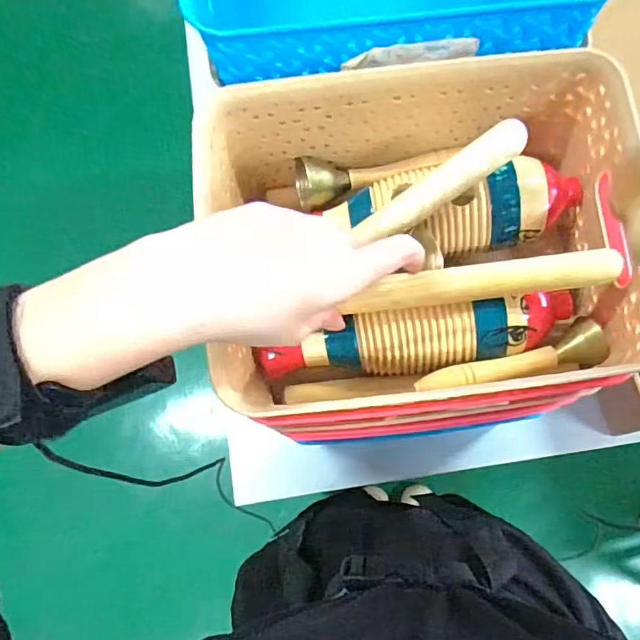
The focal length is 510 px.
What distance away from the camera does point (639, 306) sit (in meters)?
0.272

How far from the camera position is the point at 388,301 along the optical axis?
294mm

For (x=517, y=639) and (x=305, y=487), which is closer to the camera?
(x=517, y=639)

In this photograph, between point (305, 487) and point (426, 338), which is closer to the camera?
point (426, 338)

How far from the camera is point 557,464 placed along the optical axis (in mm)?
1206

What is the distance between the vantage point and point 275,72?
323mm

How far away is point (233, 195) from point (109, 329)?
0.542 ft

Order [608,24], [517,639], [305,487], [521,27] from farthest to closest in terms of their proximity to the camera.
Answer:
1. [608,24]
2. [305,487]
3. [521,27]
4. [517,639]

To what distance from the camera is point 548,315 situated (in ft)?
1.004

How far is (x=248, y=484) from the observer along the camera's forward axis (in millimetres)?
516

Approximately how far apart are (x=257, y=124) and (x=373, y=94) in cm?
7.1

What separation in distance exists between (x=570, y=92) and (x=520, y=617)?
31.9cm

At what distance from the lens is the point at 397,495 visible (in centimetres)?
121.4

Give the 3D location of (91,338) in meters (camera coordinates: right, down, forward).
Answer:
(-0.083, 0.009, 0.201)

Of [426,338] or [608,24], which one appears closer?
[426,338]

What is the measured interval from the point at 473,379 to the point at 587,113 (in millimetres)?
179

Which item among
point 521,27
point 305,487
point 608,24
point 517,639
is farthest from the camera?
point 608,24

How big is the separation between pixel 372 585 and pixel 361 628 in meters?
0.025

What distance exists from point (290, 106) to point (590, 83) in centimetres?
17.6

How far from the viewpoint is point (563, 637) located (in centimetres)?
25.8

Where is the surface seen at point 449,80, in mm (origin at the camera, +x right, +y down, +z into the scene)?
(77, -136, 310)

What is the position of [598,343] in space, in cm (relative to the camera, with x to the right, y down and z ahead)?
(17.2, 1.4, 29.6)

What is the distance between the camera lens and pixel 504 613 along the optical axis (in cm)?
27.4
